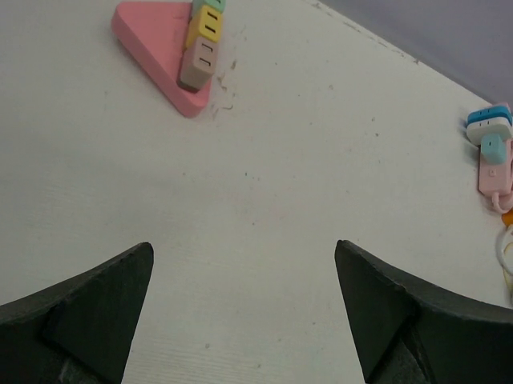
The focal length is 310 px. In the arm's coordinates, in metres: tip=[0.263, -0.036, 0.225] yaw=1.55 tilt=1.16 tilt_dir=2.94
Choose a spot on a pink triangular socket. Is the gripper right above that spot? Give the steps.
Pink triangular socket: pixel (150, 28)
Spot straight below the gripper: (175, 266)
Gap right in the picture ≈ -0.054 m
Gap up in the picture ≈ 0.249 m
Picture right, in the arm's axes = (cos(yaw), sin(yaw)) = (cos(1.55), sin(1.55)) = (0.021, 1.000)
Picture up, in the arm's axes = (-sin(yaw), cos(yaw)) = (-1.000, 0.021)
Move = gap right × picture right + gap up × picture up = -0.054 × (0.021, 1.000) + 0.249 × (-1.000, 0.021) = (-0.250, -0.049) m
New position = tip + move = (0.263, -0.036) + (-0.250, -0.049) = (0.013, -0.085) m
Length of the move = √((-0.250)² + (-0.049)²) = 0.255 m
Lined up (within 0.02 m)? 0.255 ≥ 0.02, so no
